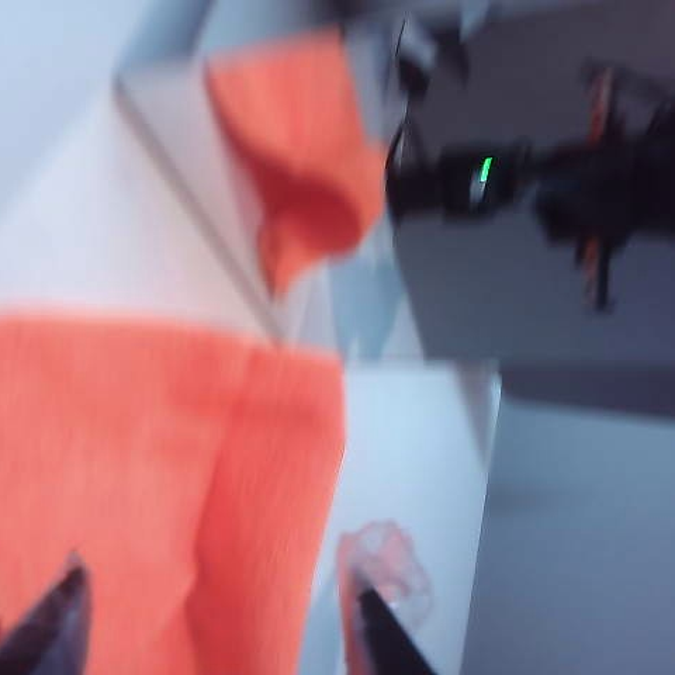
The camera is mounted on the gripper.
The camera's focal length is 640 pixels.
- Is my end effector aligned on the cloth at (168, 453) inside 4 centimetres?
[1] Yes
[2] No
- [2]
- By how much should the gripper move forward to bring its tips level with the cloth at (168, 453)?
[1] 9.4 centimetres
[2] 18.7 centimetres
[3] 13.2 centimetres
- [3]
